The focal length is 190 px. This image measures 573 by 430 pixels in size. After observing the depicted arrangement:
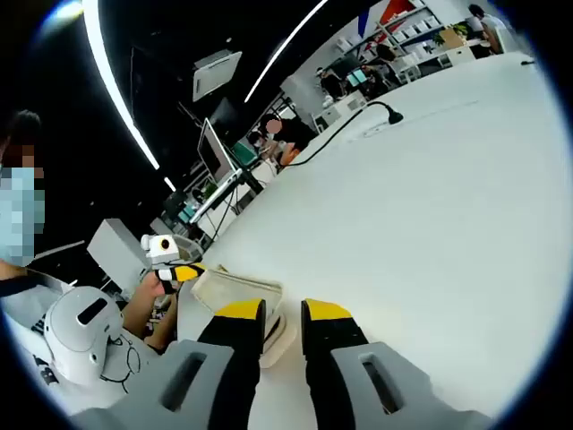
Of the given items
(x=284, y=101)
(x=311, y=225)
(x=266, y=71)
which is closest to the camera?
(x=311, y=225)

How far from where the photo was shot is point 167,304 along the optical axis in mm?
834

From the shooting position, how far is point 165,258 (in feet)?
1.17

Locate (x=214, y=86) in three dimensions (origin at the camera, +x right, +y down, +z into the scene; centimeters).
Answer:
(-133.6, -245.6, 283.1)

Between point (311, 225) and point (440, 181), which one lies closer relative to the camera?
point (440, 181)

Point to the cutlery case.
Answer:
(237, 288)

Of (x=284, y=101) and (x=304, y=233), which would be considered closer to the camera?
(x=304, y=233)

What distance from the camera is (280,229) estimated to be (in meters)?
0.32

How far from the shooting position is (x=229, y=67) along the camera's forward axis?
2569mm

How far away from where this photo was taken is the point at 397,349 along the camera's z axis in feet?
0.22

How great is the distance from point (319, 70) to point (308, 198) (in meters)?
5.46

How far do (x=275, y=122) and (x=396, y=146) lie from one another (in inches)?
93.02

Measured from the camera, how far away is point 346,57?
2.86 m

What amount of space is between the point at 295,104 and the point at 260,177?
450.9 cm

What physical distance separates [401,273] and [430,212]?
60 millimetres

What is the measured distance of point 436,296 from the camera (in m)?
0.07

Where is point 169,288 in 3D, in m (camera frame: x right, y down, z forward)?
(-0.259, 0.166, 0.347)

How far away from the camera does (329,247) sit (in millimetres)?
189
